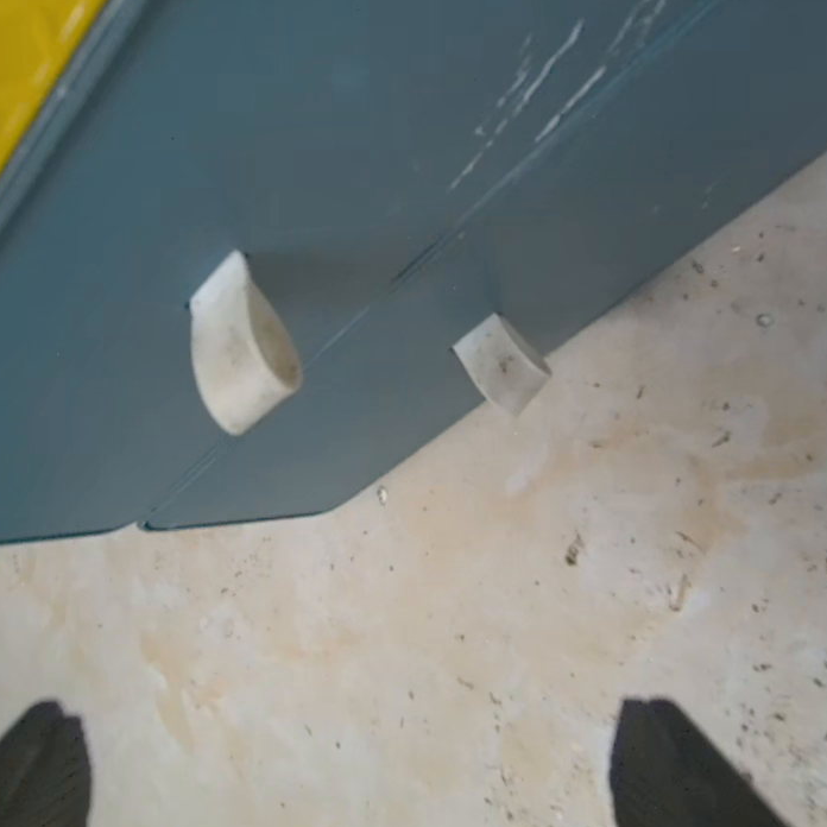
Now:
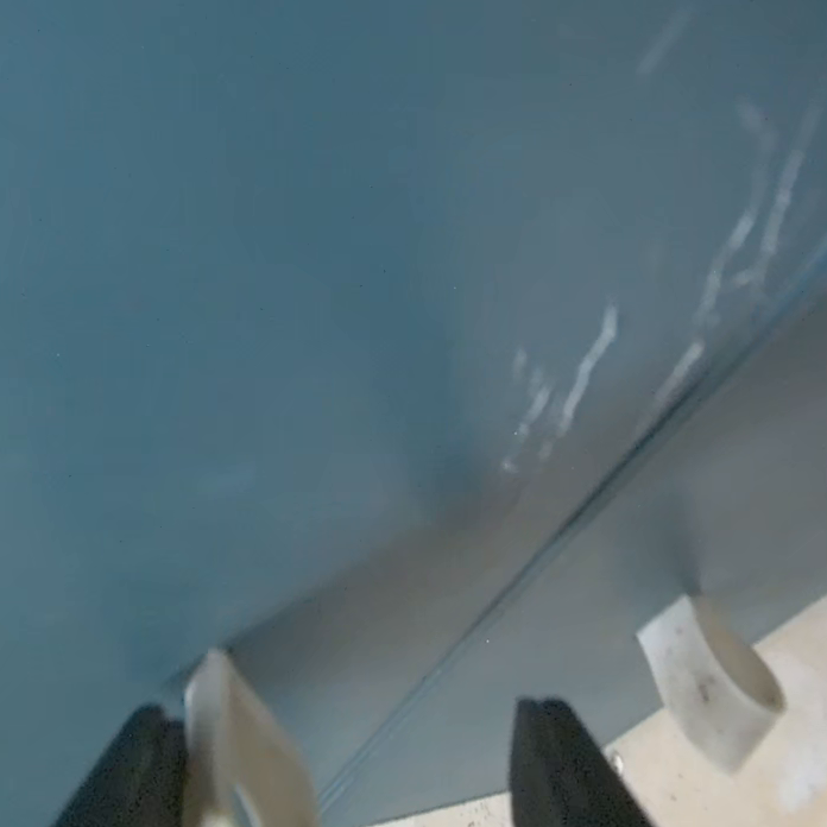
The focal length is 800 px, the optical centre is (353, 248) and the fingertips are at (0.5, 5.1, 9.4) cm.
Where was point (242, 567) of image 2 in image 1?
[287, 195]
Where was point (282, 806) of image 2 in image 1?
[280, 360]
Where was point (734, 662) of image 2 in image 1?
[526, 349]
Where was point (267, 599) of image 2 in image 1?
[278, 237]
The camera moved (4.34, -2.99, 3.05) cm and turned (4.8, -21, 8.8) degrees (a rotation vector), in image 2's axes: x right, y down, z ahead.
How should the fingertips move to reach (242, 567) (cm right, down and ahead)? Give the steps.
Match in image 1: (287, 195)
Lens distortion: small
Corrected for the turn = (287, 195) rotated by (-4.8, 21, -8.8) degrees = (583, 250)
Disparity in x = 583 − 242 = 341 px
Pixels from centre = 583 − 353 = 230 px
Depth = (focal length × move right − pixels from centre × move ahead) ÷ disparity = (800 × 4.34 − 230 × 3.05) ÷ 341 = (3472 − 701.5) ÷ 341 = 2770.5 ÷ 341 = 8.1 cm
Right of the camera ≈ -1.1 cm
Down from the camera ≈ 3.0 cm
Offset = (right, down, depth) − fingertips = (-1.1, 3.0, 8.1) − (0.5, 5.1, 9.4) = (-1.6, -2.1, -1.3) cm
Between the fingers? no
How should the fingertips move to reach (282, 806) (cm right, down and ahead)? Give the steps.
Match in image 1: (280, 360)
Lens distortion: small
Corrected for the turn = (280, 360) rotated by (-4.8, 21, -8.8) degrees = (604, 423)
Disparity in y = 423 − 806 = -383 px
Pixels from centre = 423 − 248 = 175 px
Depth = (focal length × move down − pixels from centre × move ahead) ÷ disparity = (800 × (-2.99) − 175 × 3.05) ÷ (-383) = (-2392 − 533.75) ÷ (-383) = -2925.75 ÷ (-383) = 7.6 cm
Right of the camera ≈ -0.7 cm
Down from the camera ≈ 4.9 cm
Offset = (right, down, depth) − fingertips = (-0.7, 4.9, 7.6) − (0.5, 5.1, 9.4) = (-1.2, -0.2, -1.8) cm
Between the fingers? yes
